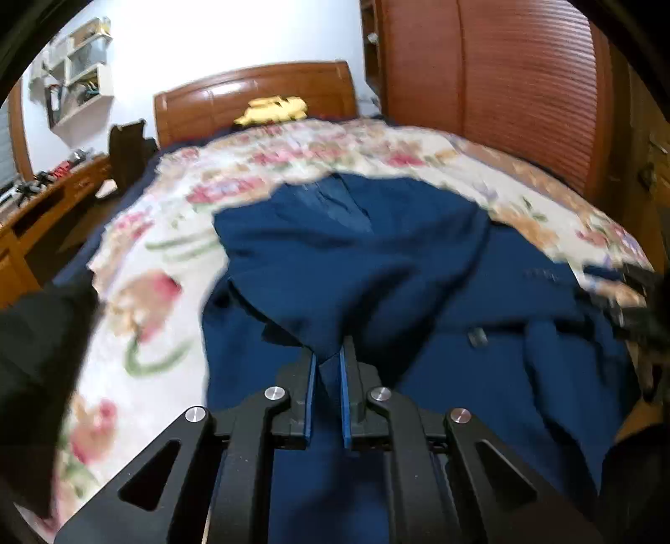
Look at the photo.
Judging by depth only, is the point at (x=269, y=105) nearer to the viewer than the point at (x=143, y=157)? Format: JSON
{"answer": false}

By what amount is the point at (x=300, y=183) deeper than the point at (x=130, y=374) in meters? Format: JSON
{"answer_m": 0.325}

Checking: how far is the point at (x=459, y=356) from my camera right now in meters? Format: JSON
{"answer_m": 0.175}

